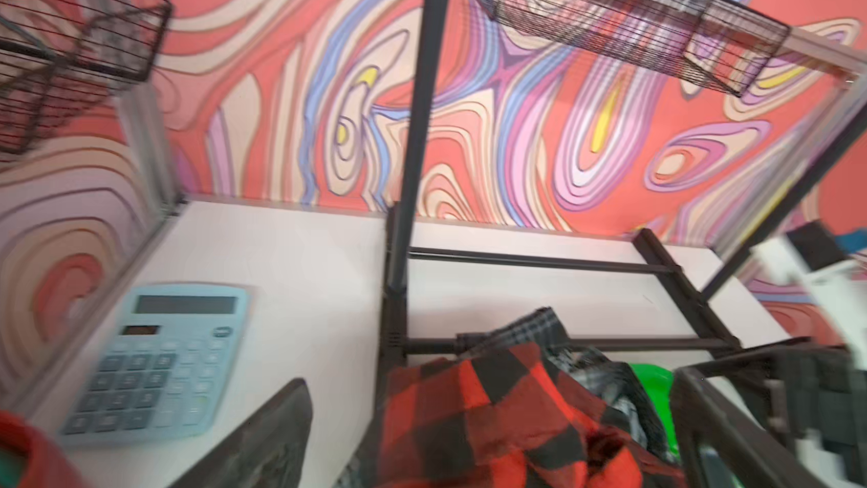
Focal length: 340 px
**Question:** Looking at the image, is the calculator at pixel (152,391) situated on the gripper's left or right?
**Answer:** left

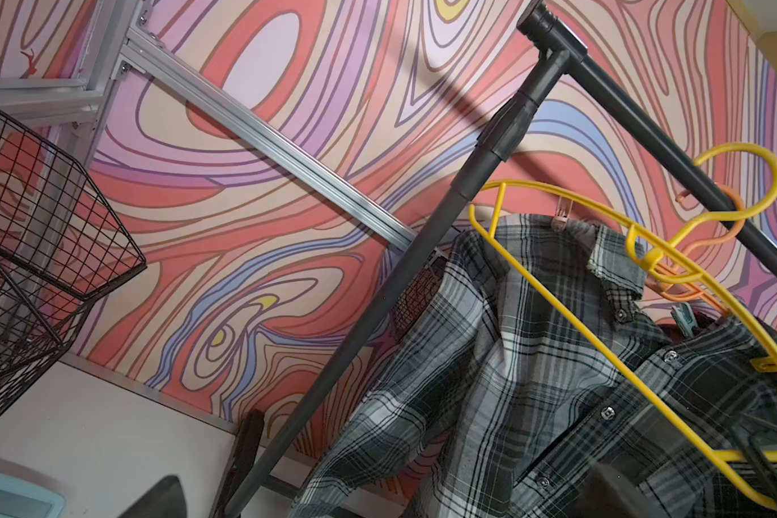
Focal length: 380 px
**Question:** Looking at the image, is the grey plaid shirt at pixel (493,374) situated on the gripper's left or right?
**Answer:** right

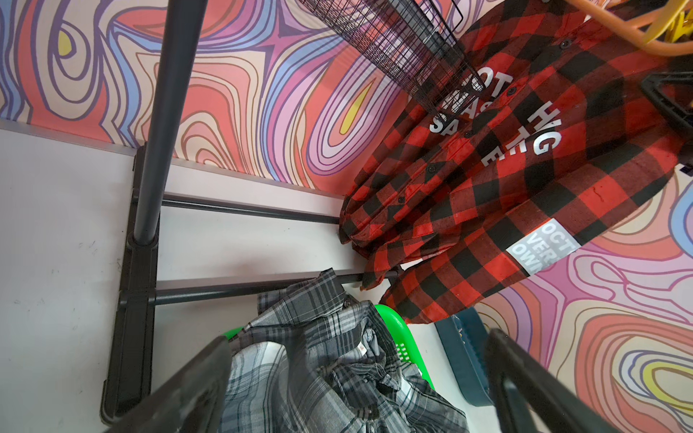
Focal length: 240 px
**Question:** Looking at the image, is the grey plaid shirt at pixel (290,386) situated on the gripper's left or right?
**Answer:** left

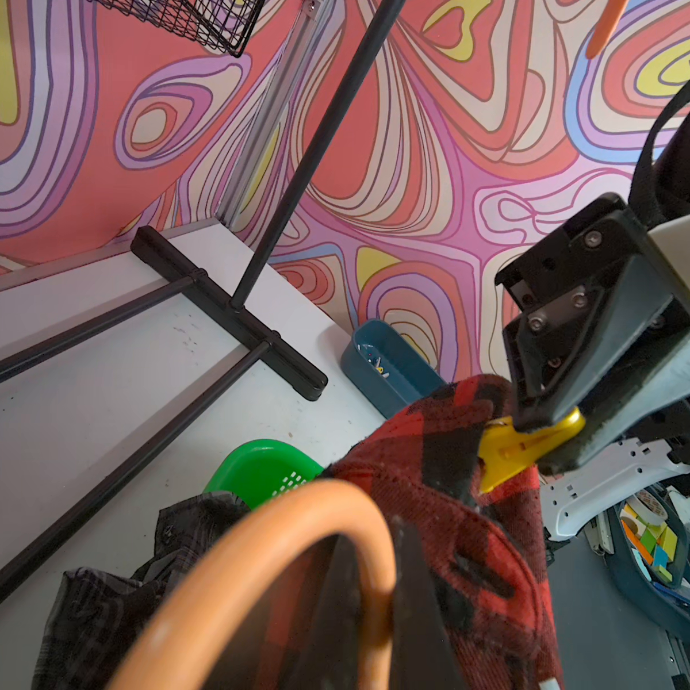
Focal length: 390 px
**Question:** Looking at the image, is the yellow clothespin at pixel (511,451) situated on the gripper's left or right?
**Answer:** right

